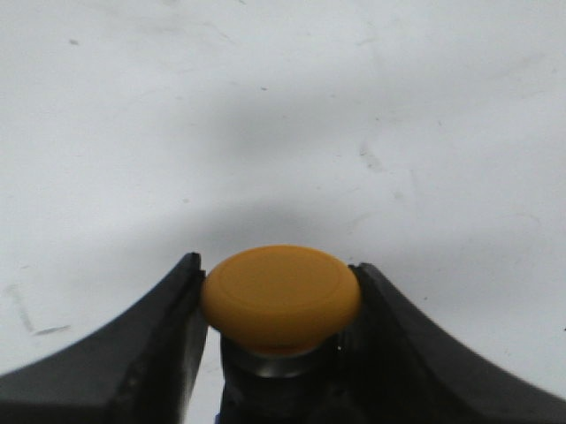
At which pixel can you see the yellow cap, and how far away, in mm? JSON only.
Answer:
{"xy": [281, 299], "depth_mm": 98}

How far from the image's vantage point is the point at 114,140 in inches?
7.91

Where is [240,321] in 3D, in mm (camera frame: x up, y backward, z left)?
(-28, -94, 9)

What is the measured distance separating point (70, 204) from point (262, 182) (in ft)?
0.294

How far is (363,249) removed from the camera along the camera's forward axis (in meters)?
0.212

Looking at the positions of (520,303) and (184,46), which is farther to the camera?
(520,303)

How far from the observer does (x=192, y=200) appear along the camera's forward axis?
0.206 m

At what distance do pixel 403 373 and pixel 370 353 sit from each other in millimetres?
17

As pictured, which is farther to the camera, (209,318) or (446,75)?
(446,75)

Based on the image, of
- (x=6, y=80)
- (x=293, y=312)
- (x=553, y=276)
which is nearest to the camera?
(x=293, y=312)

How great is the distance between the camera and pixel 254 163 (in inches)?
8.07

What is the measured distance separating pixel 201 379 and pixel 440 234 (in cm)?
13.7

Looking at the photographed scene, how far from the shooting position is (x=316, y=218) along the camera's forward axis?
20.9 centimetres

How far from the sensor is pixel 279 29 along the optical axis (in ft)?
0.650

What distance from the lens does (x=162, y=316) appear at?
0.085 metres

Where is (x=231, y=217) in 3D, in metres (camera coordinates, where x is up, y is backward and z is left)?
(-0.012, -0.207, 0.025)

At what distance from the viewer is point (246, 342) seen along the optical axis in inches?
3.74

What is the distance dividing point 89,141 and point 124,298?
7.6 cm
